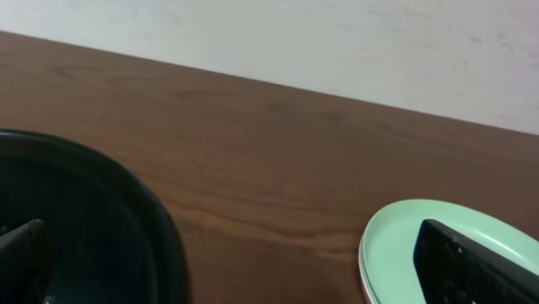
In the wrist camera frame, the gripper points at the pale mint-green plate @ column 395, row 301 by going down.
The gripper's remaining advance to be level with the pale mint-green plate is 12.6 cm.
To bring the tool in line with the pale mint-green plate, nudge it right.
